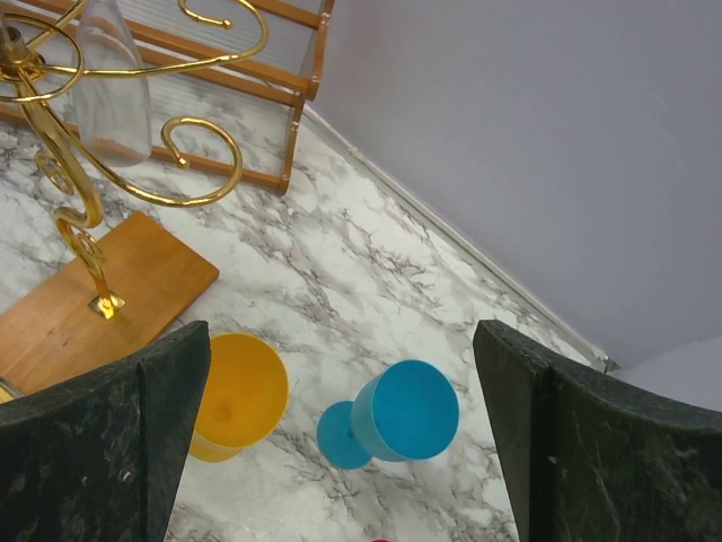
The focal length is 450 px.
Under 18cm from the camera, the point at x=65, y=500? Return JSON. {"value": true}
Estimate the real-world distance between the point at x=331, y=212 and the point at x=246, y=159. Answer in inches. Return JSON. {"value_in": 5.6}
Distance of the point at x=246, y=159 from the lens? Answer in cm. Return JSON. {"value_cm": 63.0}
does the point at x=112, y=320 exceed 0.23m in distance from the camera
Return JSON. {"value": true}
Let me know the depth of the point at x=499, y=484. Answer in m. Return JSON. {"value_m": 0.547}
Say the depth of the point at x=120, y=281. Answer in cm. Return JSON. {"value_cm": 47.2}
